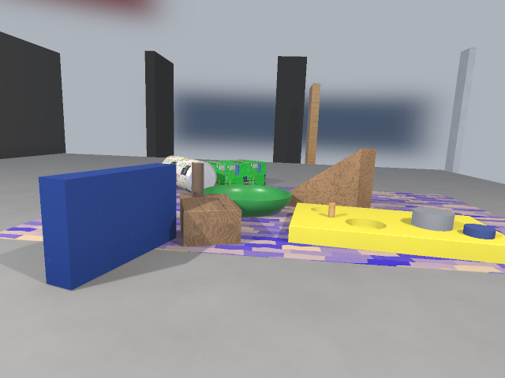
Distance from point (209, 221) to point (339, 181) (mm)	194
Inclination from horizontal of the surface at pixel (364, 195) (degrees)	90
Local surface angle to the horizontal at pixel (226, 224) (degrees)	90
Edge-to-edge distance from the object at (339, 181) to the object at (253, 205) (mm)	10
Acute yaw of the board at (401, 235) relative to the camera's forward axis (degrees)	79
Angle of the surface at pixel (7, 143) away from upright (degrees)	0
